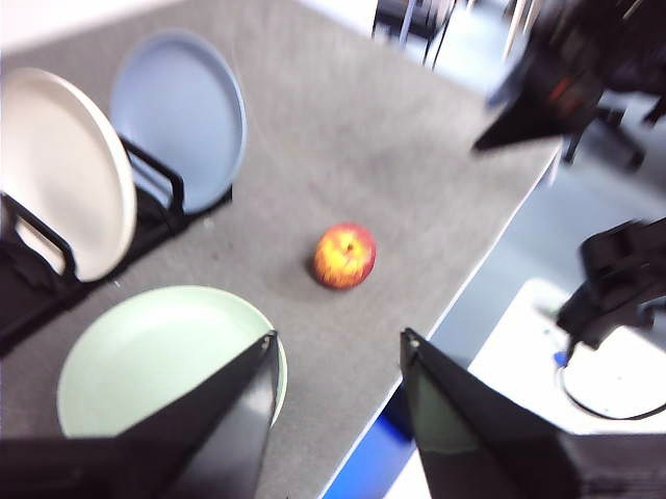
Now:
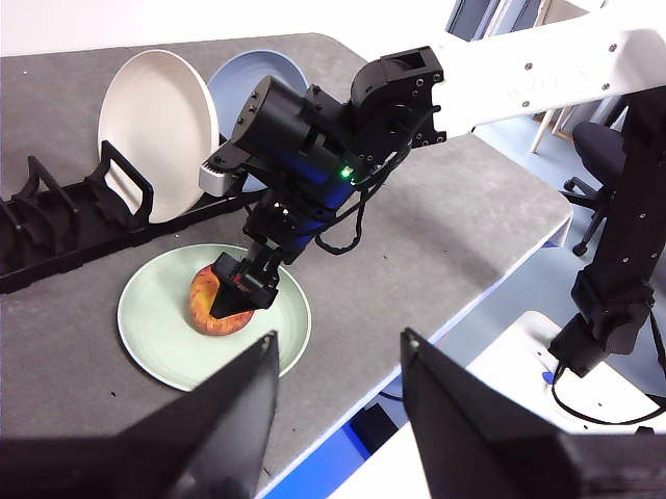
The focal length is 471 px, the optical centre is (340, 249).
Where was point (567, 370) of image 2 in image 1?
[580, 344]
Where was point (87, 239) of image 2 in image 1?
[12, 317]
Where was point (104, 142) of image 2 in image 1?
[6, 198]
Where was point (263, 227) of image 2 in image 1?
moved
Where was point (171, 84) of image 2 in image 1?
[61, 112]
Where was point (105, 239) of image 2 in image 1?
[31, 314]
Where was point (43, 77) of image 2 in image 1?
out of view
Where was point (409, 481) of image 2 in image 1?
out of view
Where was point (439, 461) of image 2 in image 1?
on the gripper
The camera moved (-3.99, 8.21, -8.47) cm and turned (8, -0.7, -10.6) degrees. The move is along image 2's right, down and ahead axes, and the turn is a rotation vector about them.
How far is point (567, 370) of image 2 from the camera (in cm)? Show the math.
Match in image 1: (580, 344)
Lens distortion: small
Corrected for the turn = (580, 344) rotated by (-8, 0.7, 10.6) degrees = (570, 462)
Parallax in y = 462 - 370 = 92 px
Pixels from centre = 462 - 249 = 213 px
Depth = (focal length * move down - pixels from centre * move ahead) / parallax = (471 * 8.21 - 213 * (-8.47)) / 92 = (3866.91 - (-1804.11)) / 92 = 5671.02 / 92 = 61.6 cm
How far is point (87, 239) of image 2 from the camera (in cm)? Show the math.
Match in image 1: (12, 317)
Lens distortion: small
Corrected for the turn = (12, 317) rotated by (-8, 0.7, 10.6) degrees = (1, 322)
Parallax in x = 1 - 87 = -86 px
Pixels from centre = 1 - 340 = -339 px
Depth = (focal length * move right - pixels from centre * move ahead) / parallax = (471 * (-3.99) - (-339) * (-8.47)) / (-86) = (-1879.29 - 2871.33) / (-86) = -4750.62 / (-86) = 55.2 cm
